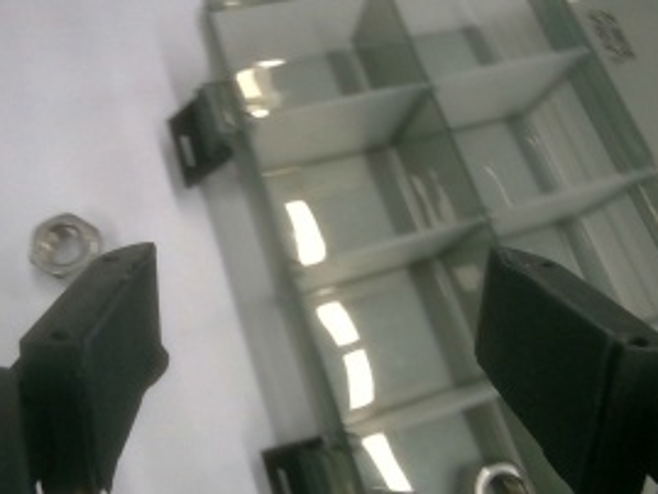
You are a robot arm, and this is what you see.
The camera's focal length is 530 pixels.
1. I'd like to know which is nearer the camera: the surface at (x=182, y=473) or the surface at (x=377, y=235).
surface at (x=182, y=473)
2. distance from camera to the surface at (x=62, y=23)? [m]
0.201
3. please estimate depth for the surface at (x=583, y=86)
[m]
0.202
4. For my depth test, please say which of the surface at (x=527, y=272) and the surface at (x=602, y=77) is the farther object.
surface at (x=602, y=77)
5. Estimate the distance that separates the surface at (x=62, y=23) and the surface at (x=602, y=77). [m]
0.204
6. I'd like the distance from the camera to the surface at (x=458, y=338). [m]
0.196
